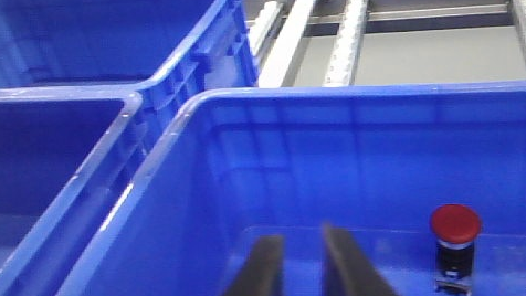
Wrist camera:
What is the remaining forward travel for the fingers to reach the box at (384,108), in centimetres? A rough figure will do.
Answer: 33 cm in the pointing direction.
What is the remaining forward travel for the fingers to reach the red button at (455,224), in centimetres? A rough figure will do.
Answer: 27 cm in the pointing direction.
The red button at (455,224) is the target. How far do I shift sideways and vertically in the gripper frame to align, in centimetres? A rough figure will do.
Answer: Move the gripper 12 cm to the right and 15 cm down.
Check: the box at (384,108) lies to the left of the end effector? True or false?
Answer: False.
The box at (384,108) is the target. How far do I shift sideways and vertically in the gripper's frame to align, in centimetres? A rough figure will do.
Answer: In the gripper frame, pointing the fingers straight at the box at (384,108) calls for a shift of 7 cm to the right and 8 cm down.
